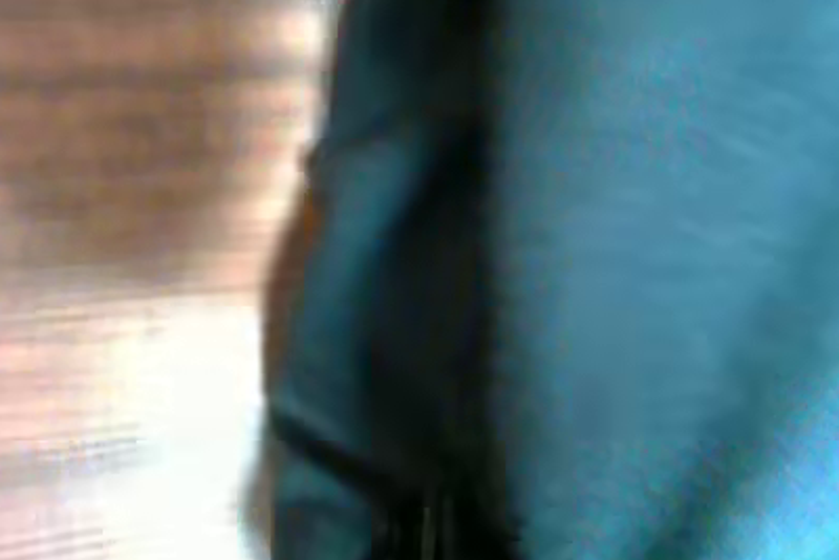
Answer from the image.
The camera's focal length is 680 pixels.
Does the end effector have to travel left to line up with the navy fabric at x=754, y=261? nope
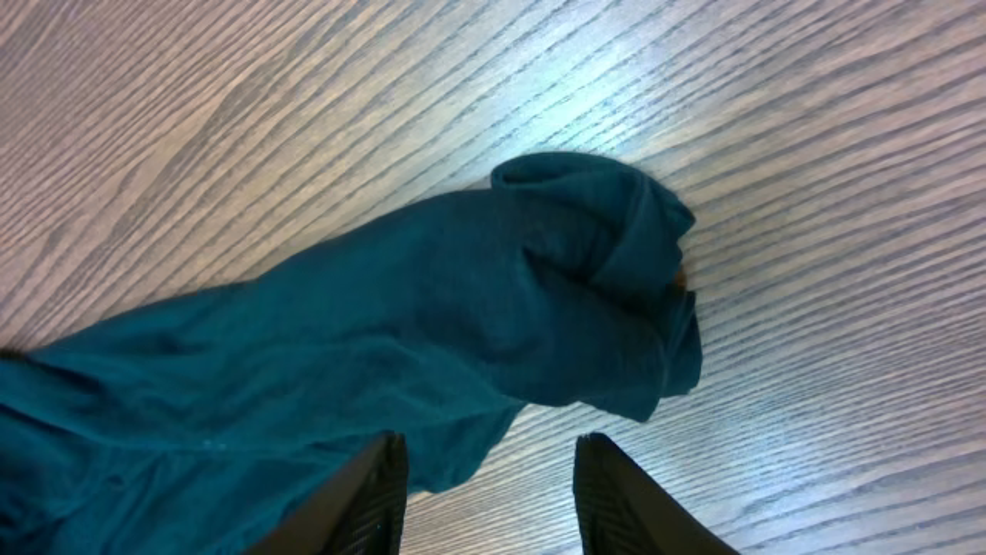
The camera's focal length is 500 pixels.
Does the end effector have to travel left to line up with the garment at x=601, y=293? nope
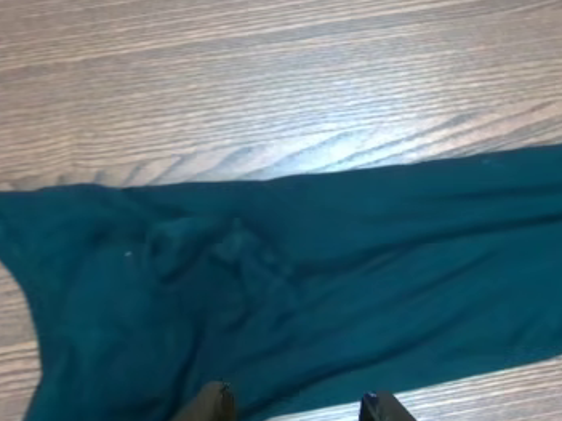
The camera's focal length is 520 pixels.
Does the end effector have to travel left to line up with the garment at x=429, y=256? nope
